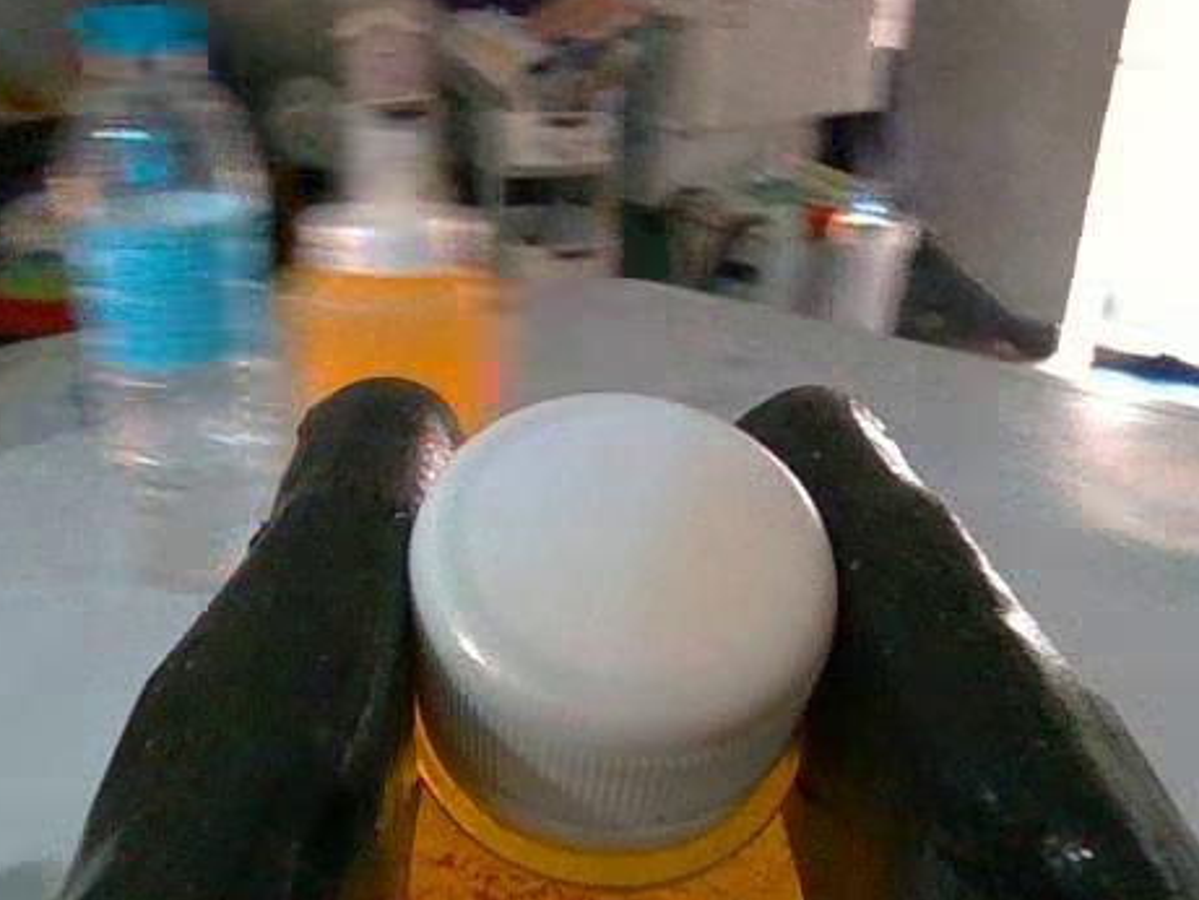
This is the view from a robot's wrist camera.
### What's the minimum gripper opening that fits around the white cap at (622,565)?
My estimate is 1 in.

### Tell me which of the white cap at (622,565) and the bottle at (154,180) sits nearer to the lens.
The closer one is the white cap.

